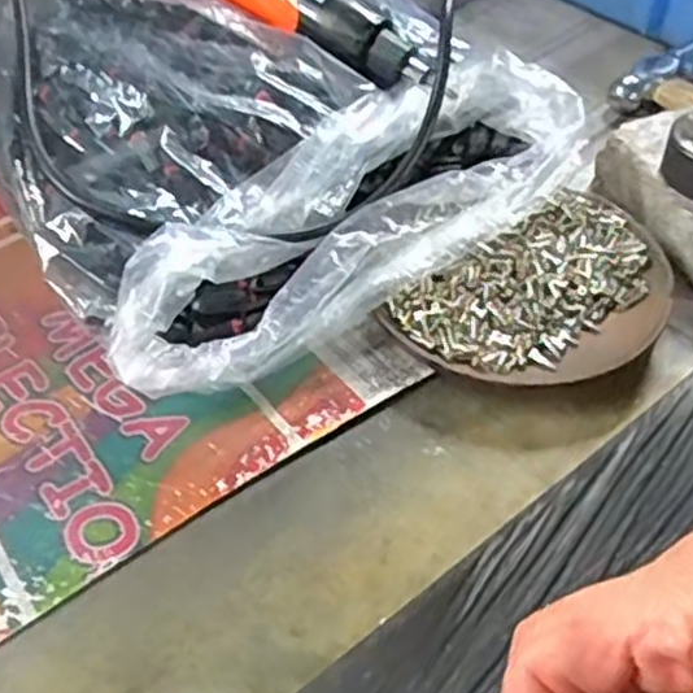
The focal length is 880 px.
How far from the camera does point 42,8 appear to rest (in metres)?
0.39

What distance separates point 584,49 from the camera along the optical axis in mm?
495

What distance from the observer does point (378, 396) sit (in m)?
0.33

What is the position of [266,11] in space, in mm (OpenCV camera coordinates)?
(-39, -163, 418)

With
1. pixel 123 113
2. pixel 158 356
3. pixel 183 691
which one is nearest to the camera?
pixel 183 691

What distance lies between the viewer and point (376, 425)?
1.049 feet

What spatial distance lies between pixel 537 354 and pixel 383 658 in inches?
5.05

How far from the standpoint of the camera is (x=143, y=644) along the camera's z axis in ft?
0.87

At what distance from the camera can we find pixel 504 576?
0.27 metres

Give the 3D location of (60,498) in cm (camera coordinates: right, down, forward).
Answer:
(-9.9, 5.3, 30.0)

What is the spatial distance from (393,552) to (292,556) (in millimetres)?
33

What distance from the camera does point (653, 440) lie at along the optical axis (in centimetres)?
30.4

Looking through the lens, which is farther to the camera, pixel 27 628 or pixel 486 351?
pixel 486 351

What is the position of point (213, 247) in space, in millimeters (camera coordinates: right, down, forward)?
(-51, -38, 330)

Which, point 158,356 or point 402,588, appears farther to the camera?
point 158,356

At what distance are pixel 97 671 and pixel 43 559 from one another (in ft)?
0.14

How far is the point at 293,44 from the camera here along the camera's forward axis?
0.39 metres

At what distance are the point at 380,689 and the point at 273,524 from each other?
0.07m

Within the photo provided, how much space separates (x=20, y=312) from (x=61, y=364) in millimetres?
38

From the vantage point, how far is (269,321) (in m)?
0.32

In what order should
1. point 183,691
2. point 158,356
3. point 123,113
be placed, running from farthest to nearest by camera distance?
1. point 123,113
2. point 158,356
3. point 183,691

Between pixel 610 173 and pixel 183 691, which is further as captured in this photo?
pixel 610 173

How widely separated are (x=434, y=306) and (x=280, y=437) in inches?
3.04
